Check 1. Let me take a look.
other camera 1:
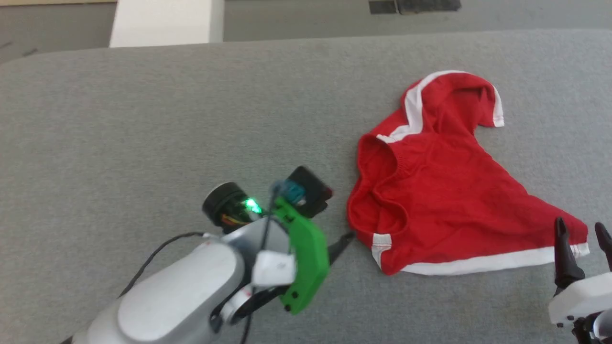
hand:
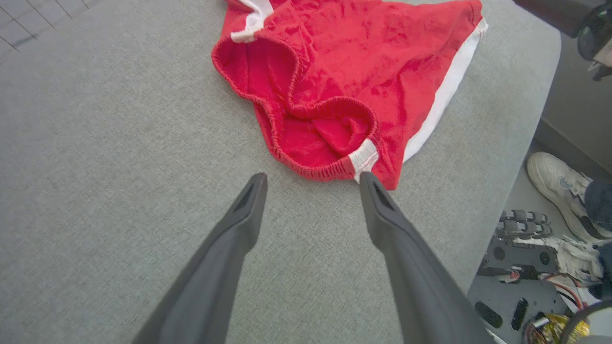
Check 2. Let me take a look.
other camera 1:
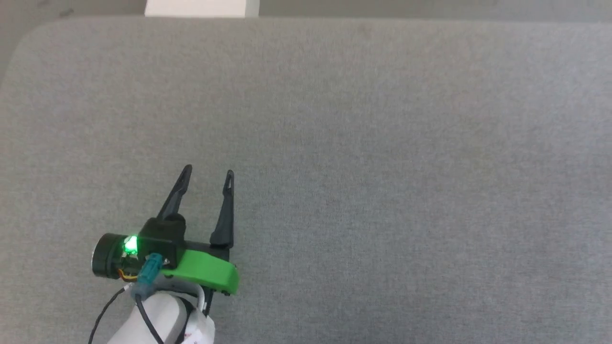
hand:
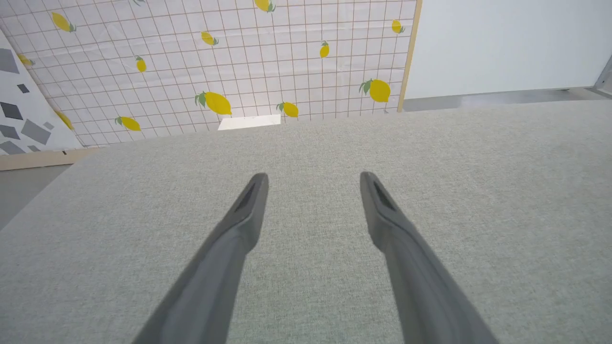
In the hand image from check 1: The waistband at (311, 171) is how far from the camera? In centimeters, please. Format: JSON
{"estimate_cm": 17.3}
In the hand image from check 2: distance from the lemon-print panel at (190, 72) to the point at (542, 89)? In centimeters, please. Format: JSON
{"estimate_cm": 162.6}
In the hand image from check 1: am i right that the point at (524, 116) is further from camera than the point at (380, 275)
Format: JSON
{"estimate": true}
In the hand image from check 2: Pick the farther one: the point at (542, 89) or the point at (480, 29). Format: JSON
{"estimate": "point at (542, 89)"}
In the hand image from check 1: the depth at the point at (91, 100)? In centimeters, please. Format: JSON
{"estimate_cm": 19.5}
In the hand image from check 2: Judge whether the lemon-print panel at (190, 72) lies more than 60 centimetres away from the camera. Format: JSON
{"estimate": true}
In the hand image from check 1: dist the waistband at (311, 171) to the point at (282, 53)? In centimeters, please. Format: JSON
{"estimate_cm": 10.4}
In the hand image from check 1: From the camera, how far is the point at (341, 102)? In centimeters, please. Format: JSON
{"estimate_cm": 18.2}
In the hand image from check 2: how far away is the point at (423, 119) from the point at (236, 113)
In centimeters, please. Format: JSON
{"estimate_cm": 68.0}
